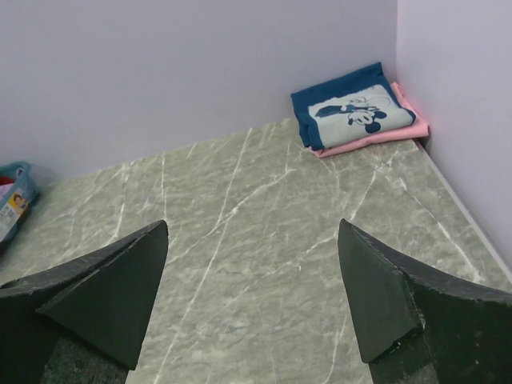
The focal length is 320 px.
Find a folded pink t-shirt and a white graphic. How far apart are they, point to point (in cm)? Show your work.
Folded pink t-shirt: at (376, 138), depth ≈ 61.5 cm
White graphic: at (350, 104), depth ≈ 65.9 cm
Gap across the image ≈ 8.7 cm
Depth gap = 65.9 - 61.5 = 4.4 cm
Distance = √(gap across the image² + depth gap²) = √(8.7² + 4.4²) = 9.7 cm
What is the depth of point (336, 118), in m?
0.623
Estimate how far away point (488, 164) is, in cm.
44.2
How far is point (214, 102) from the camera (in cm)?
75.4
